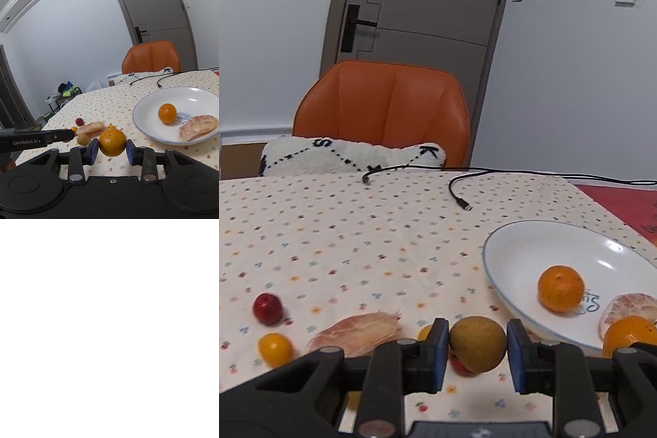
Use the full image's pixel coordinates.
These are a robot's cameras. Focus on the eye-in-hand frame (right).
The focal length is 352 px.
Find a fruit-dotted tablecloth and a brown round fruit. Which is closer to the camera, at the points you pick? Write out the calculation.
Fruit-dotted tablecloth: pixel (295, 231), depth ≈ 35.3 cm
Brown round fruit: pixel (477, 342), depth ≈ 13.8 cm
Compare the depths: 13.8 < 35.3
Answer: brown round fruit
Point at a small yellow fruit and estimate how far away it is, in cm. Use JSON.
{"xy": [274, 349], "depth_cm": 19.9}
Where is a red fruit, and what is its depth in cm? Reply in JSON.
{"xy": [268, 308], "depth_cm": 22.9}
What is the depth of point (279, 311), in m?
0.24
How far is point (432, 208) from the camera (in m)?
0.47
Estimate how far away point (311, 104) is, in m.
0.81
